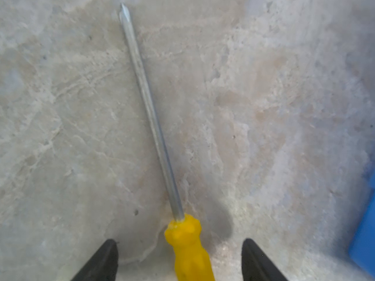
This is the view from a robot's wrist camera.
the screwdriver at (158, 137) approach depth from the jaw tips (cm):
2.4
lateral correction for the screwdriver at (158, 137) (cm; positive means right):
-1.0
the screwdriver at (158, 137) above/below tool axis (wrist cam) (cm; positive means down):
-4.4
